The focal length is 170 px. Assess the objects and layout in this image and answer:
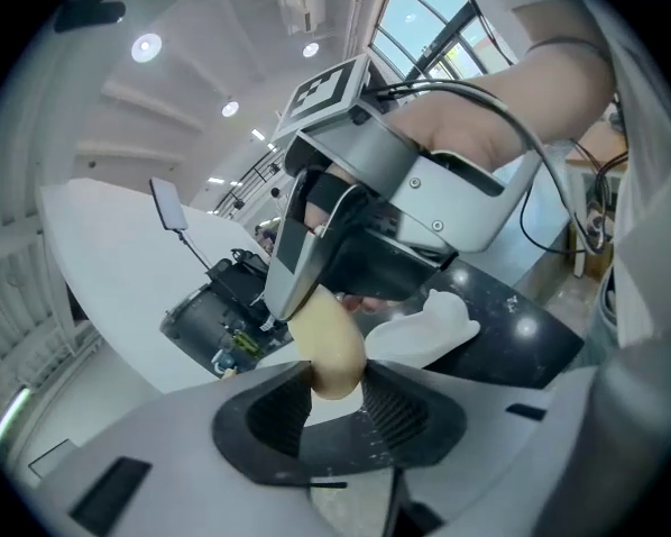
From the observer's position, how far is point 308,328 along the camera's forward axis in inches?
3.55

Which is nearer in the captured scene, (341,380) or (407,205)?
(341,380)

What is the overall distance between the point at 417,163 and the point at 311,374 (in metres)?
0.140

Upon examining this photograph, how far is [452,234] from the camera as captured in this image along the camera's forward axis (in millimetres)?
92

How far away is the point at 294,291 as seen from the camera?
11.5 cm

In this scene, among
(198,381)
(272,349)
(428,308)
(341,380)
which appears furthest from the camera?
(198,381)

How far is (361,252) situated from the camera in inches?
4.94

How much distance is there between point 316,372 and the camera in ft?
0.246

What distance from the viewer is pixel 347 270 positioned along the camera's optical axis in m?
0.131

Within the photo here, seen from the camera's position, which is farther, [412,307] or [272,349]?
[272,349]

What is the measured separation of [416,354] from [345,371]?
0.564 feet

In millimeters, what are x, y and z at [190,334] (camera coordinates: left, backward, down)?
(1206, -1089, 527)

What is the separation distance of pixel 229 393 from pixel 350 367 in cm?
5.2

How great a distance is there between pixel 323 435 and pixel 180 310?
154.2cm

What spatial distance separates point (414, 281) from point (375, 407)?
0.311 feet

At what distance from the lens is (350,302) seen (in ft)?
0.479

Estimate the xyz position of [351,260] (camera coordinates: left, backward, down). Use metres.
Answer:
(-0.012, -0.128, -0.006)

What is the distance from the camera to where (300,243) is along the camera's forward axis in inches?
4.34

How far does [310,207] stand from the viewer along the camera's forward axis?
0.364 feet

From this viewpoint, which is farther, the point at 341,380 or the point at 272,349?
the point at 272,349

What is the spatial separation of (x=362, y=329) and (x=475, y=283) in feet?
0.835

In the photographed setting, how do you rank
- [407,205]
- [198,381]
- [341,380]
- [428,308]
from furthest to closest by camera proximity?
[198,381]
[428,308]
[407,205]
[341,380]

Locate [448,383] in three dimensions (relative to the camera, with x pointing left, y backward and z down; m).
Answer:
(-0.037, -0.042, 0.037)
